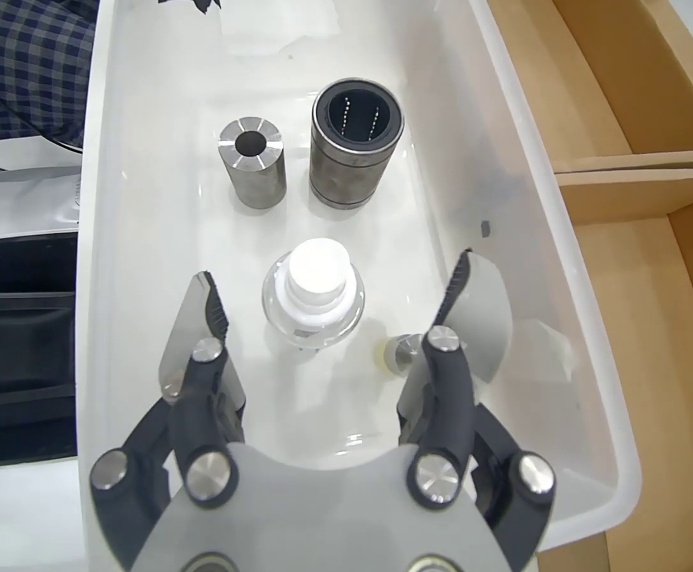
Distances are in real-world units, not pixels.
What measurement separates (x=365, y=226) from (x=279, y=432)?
5.87 inches

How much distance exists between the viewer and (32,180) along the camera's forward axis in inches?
16.35

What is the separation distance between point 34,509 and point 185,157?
19.23 inches

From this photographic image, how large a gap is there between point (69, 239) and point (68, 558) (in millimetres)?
428

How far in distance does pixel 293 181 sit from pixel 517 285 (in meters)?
0.164

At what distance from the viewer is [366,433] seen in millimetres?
199

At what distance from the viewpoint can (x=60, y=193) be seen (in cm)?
41.0

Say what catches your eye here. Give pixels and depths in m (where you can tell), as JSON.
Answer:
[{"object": "steel sleeve", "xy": [254, 163], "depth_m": 0.167}, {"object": "clear bin", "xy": [129, 230]}, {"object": "linear bearing", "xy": [351, 139]}]

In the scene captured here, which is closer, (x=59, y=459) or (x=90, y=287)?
(x=90, y=287)

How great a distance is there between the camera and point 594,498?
0.388 ft

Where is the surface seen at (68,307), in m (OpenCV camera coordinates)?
(-0.449, 0.036, 0.458)

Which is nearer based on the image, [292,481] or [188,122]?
[292,481]

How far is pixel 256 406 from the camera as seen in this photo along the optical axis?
0.630 ft

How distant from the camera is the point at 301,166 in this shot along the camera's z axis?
226 mm

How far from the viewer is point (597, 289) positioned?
9.24 inches

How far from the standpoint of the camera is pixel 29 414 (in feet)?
1.366

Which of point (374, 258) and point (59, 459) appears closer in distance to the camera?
point (374, 258)

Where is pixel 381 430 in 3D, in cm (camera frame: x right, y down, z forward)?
(2.1, 9.3, 20.1)
